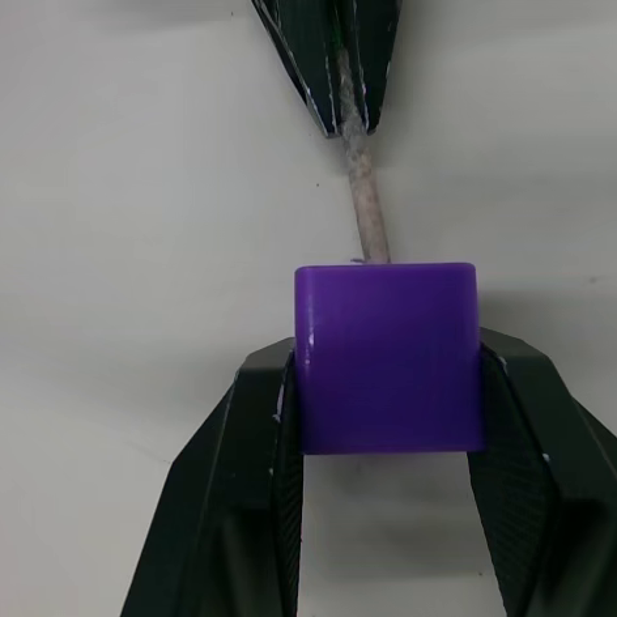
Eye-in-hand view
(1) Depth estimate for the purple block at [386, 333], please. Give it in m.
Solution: 0.079
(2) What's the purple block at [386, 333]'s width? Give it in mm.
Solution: 28
